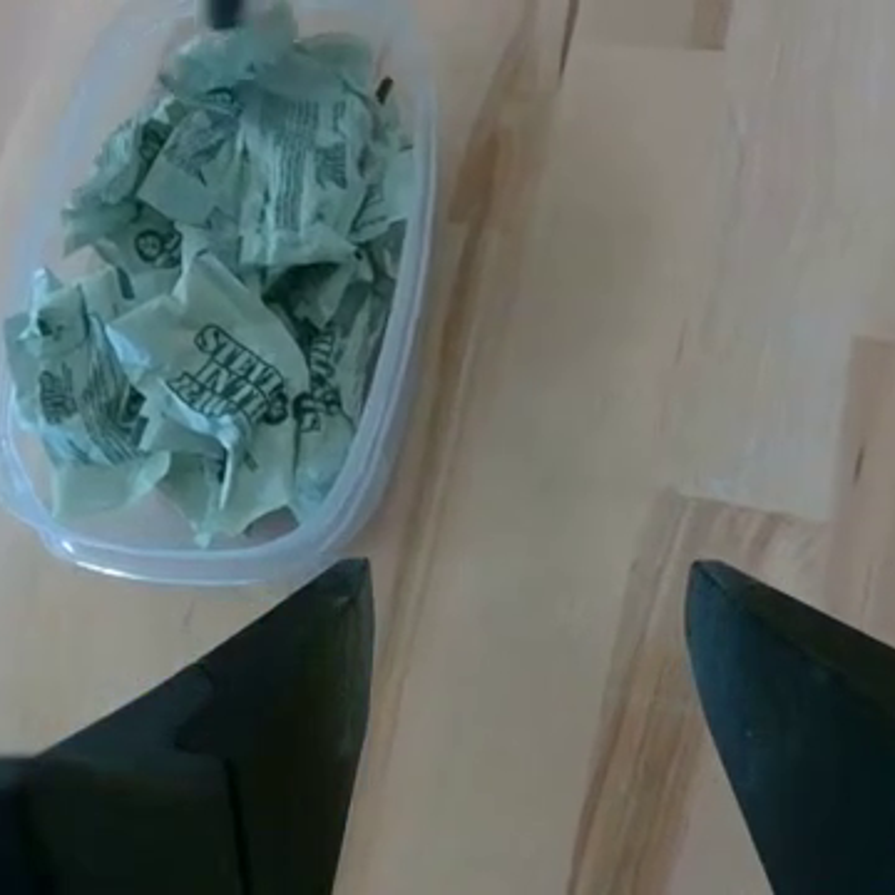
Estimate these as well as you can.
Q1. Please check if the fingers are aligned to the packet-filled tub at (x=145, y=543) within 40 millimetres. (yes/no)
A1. No.

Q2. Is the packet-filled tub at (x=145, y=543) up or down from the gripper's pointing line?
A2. Down.

